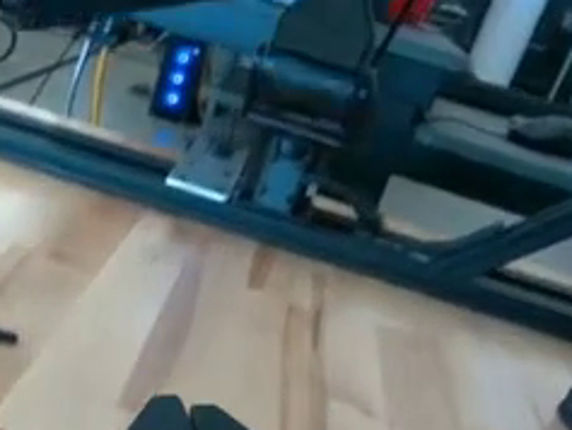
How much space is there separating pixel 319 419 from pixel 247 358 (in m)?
0.054

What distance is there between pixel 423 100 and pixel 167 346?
586mm

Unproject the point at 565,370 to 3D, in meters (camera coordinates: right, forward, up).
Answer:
(0.183, 0.561, -0.106)

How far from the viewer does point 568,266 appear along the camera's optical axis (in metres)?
0.734

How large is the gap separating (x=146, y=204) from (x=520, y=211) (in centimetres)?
48.9

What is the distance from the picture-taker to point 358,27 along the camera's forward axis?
0.566 meters

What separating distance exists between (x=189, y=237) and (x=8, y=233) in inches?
5.44

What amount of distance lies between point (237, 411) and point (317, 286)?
7.74 inches

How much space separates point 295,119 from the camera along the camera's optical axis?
23.23 inches

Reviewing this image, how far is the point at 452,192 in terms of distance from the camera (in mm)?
940

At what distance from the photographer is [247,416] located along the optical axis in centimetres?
36.9

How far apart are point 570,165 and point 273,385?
672 millimetres

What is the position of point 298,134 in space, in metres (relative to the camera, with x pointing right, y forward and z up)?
(0.005, 0.591, 0.057)

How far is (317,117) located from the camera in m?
0.587

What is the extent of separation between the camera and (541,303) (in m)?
0.617

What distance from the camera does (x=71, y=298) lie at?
41.8 centimetres

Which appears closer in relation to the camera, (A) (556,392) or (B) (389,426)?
(B) (389,426)

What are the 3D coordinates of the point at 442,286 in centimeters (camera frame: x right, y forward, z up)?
(11.2, 61.2, -5.5)

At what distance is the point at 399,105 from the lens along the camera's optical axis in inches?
36.31
